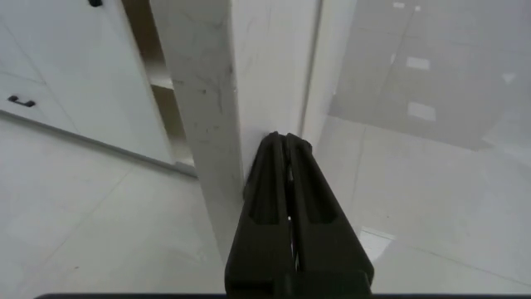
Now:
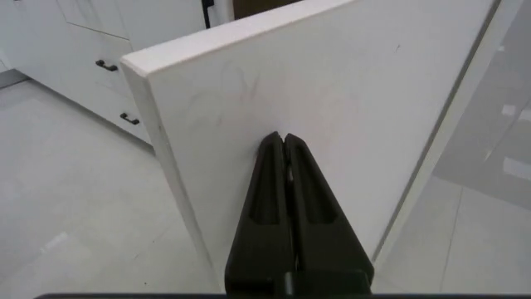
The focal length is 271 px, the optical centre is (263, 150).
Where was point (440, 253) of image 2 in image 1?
[348, 181]
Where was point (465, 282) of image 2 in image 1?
[368, 199]
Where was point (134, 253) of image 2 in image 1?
[60, 244]
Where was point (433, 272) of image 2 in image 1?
[344, 197]
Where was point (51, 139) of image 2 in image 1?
out of view
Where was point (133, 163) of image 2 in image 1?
[41, 154]
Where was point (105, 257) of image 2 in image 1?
[25, 256]
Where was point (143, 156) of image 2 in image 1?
[51, 145]
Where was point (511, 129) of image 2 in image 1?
[392, 68]
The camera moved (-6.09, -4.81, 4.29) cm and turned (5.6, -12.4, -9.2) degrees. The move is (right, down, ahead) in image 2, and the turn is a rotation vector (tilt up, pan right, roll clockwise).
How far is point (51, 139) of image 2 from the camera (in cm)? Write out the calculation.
In image 1: out of view, so can't triangulate
Depth by eye ≈ 131.0 cm
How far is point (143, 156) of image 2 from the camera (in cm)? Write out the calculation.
In image 1: (51, 145)
Lens distortion: small
Without the rotation = (51, 145) rotated by (-5.6, 12.4, 9.2) degrees = (134, 145)
Disparity in y = 145 - 156 = -11 px
Pixels from centre = 145 - 150 = -5 px
Depth = (focal length * move down - pixels from centre * move ahead) / disparity = (271 * (-4.81) - (-5) * 4.29) / (-11) = (-1303.51 - (-21.45)) / (-11) = -1282.06 / (-11) = 116.6 cm
